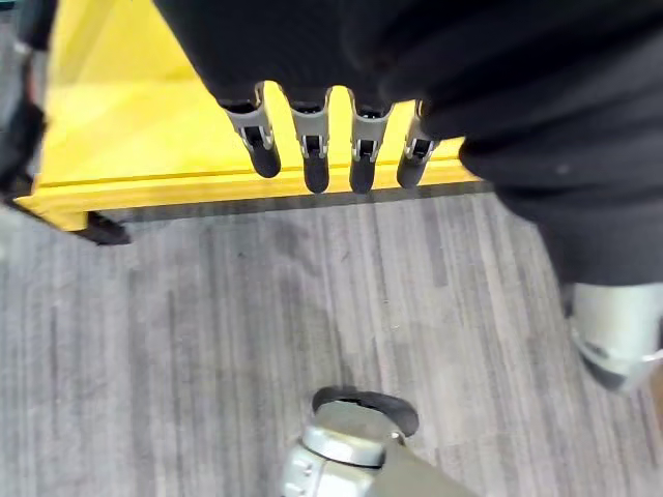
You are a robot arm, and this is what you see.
**Question:** Compute the depth of the spot at (x=188, y=472) in camera coordinates. [inches] Roughly is fine.
**Answer:** about 20 in

**Question:** Compute the depth of the spot at (x=260, y=459) in camera coordinates. [inches] Roughly is fine.
**Answer:** about 21 in

**Question:** Compute the depth of the spot at (x=134, y=228) in camera coordinates. [inches] Roughly is fine.
**Answer:** about 22 in

**Question:** Compute the depth of the spot at (x=616, y=460) in camera coordinates. [inches] Roughly is fine.
**Answer:** about 22 in

**Question:** Compute the depth of the spot at (x=71, y=263) in camera coordinates. [inches] Roughly is fine.
**Answer:** about 21 in

**Question:** Compute the depth of the spot at (x=80, y=299) in camera coordinates. [inches] Roughly is fine.
**Answer:** about 21 in

